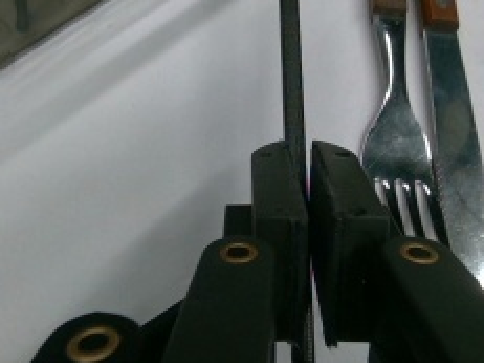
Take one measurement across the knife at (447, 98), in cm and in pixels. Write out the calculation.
Physical size ≈ 1.4 cm
Edges: (431, 101), (469, 95)
Size in the image = √((469 − 431)² + (101 − 95)²) = 38 px
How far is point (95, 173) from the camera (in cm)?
14.1
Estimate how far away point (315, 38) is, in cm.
16.9
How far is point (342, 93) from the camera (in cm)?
15.9
